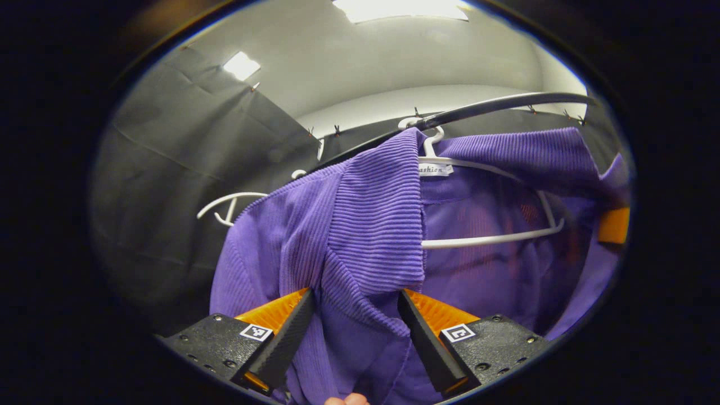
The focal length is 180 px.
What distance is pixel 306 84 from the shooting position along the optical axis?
1335 mm

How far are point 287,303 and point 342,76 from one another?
187.1 cm

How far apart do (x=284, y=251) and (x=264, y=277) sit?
1.51 inches

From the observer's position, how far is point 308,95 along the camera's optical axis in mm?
1497

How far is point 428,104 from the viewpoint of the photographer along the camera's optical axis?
125.7 centimetres

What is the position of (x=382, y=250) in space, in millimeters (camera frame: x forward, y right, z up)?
(116, 15, -35)

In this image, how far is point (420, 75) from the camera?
1.235m

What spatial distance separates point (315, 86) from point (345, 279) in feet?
6.303

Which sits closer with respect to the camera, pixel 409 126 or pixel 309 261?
pixel 309 261

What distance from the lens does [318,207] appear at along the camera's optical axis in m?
0.142

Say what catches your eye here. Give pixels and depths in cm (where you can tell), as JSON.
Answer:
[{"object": "bright light panel", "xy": [402, 8]}, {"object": "white hanger", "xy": [495, 239]}, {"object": "purple ribbed garment", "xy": [365, 236], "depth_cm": 12.9}]

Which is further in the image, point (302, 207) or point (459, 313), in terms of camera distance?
point (302, 207)

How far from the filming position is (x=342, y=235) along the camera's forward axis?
0.133 metres

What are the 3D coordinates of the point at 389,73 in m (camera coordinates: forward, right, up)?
(1.257, 0.285, 1.396)

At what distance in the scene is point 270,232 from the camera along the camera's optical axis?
0.147m

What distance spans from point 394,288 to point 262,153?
0.845m

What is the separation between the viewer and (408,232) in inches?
4.47

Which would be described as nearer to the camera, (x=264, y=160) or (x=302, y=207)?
(x=302, y=207)
